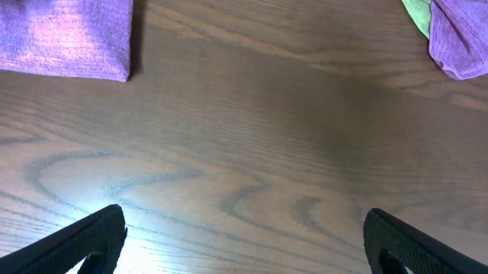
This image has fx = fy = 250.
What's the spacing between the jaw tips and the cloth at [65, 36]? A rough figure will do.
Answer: Approximately 0.33 m.
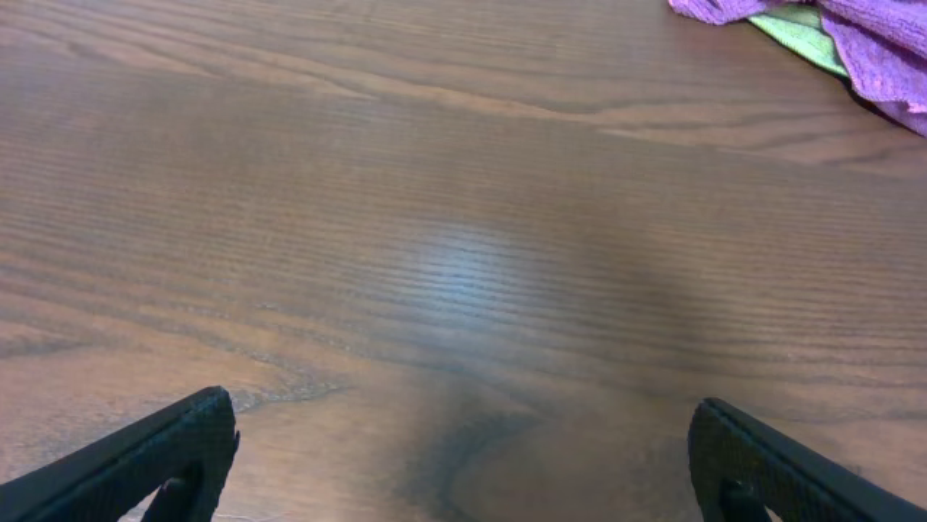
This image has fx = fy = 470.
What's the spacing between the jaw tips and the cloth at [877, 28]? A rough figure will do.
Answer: Approximately 0.42 m.
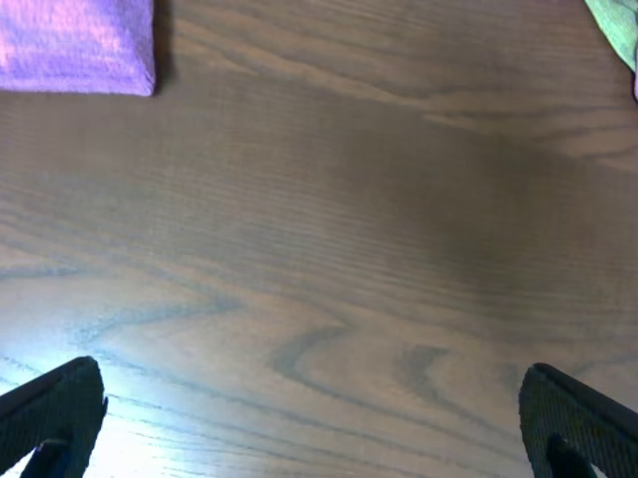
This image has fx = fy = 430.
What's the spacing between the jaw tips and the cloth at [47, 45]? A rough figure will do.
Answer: Approximately 0.33 m.
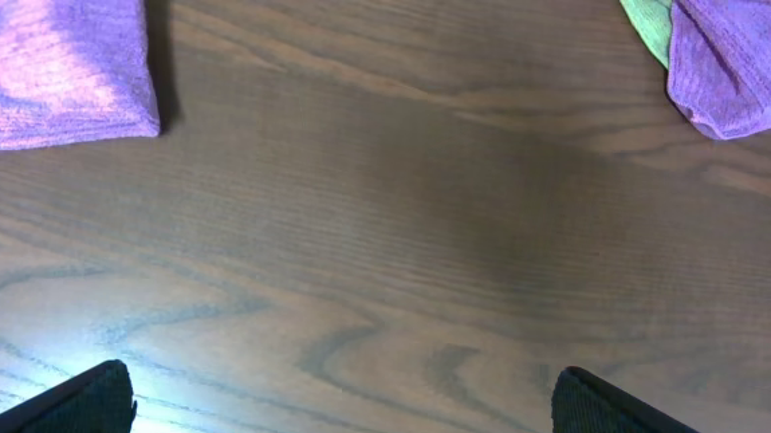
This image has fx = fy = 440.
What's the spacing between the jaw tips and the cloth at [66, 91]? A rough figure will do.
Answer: Approximately 0.30 m.
